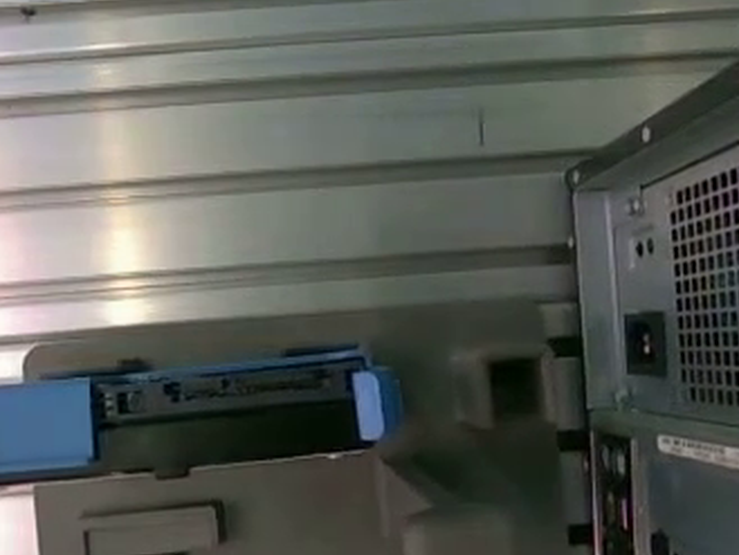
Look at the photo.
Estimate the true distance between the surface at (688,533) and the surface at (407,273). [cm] 15.3
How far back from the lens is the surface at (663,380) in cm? 33.6
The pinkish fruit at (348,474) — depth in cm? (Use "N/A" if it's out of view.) N/A
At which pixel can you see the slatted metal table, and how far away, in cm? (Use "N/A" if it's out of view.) (151,59), 38.2 centimetres
